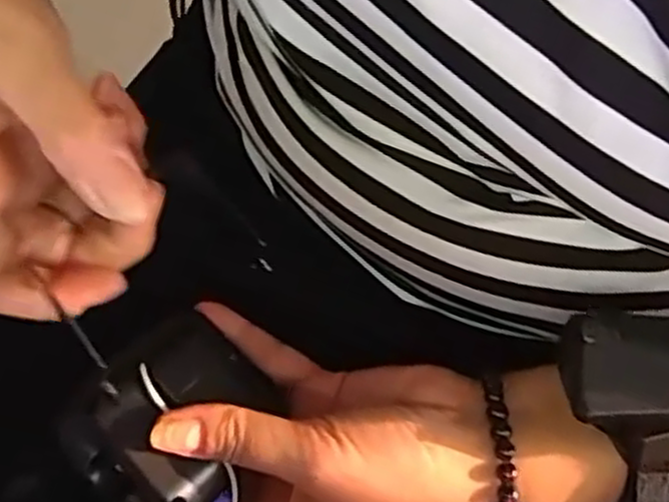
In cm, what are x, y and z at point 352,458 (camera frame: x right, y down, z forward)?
(0.7, 7.2, 27.0)

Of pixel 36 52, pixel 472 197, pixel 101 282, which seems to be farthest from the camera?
pixel 472 197

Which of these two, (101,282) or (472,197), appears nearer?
(101,282)

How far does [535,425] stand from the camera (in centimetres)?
27.4

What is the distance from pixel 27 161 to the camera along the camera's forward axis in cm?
25.5

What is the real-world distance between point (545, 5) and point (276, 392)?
0.208 metres

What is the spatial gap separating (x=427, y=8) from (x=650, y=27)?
0.167 feet

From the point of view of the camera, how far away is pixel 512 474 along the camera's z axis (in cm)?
26.7

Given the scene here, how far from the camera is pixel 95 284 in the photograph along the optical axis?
9.65 inches

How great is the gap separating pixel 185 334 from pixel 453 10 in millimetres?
184

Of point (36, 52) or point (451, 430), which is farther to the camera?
point (451, 430)

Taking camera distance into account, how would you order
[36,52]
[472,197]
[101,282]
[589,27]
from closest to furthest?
[589,27], [36,52], [101,282], [472,197]

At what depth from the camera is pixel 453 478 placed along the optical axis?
270 millimetres

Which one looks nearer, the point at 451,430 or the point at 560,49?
the point at 560,49

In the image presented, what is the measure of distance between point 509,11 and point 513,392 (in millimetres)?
166

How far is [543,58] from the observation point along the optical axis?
0.164 meters

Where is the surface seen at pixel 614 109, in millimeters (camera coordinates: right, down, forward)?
(60, -30, 160)

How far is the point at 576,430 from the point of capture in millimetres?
269

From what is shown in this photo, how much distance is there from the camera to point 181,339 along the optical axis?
307 millimetres

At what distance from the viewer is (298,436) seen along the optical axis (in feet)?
0.899

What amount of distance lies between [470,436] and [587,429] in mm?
41

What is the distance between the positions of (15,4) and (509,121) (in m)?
0.150

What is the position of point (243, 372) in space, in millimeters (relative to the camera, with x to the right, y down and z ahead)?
(-37, 50, 323)
